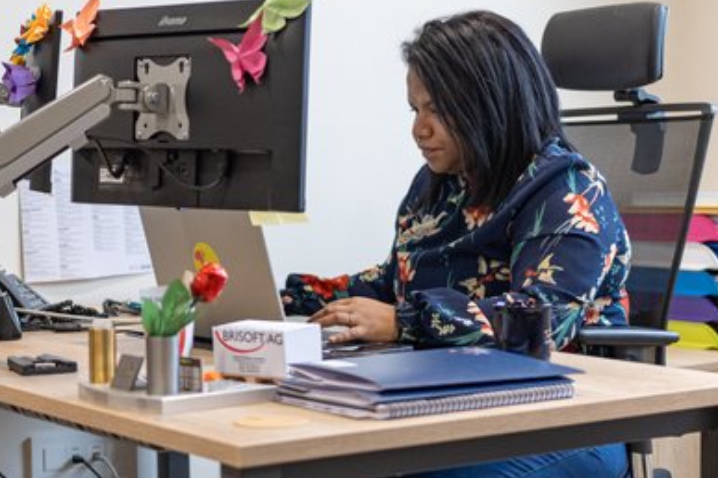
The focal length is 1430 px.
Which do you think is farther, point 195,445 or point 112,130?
point 112,130

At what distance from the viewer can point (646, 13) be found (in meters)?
2.39

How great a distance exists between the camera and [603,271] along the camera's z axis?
2.00 meters

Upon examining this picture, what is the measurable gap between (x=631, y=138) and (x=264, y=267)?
99 cm

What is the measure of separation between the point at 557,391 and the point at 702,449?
264 mm

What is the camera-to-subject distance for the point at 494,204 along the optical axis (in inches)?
84.9

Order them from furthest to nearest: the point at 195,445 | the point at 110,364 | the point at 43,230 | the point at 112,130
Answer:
the point at 43,230 > the point at 112,130 > the point at 110,364 > the point at 195,445

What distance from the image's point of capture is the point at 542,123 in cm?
217

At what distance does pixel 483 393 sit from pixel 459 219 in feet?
2.42

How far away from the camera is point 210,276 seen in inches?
59.2

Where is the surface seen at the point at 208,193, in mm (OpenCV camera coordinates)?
(-197, -60, 1871)

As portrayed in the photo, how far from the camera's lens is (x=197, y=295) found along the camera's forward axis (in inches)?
59.6

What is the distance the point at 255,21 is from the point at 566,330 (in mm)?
584

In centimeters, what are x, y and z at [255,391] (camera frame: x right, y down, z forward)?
(-11, 17, 156)

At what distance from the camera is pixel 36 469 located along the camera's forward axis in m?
2.70

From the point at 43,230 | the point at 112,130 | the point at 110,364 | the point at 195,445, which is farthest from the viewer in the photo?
the point at 43,230

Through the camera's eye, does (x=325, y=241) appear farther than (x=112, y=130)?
Yes

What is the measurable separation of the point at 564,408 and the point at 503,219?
1.96ft

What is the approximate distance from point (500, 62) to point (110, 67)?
22.7 inches

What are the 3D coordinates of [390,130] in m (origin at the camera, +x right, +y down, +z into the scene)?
(0.07, -0.23, 3.12)

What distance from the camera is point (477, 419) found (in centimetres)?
146

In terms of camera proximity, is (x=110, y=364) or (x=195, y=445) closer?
(x=195, y=445)

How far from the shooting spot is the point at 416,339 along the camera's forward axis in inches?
75.6
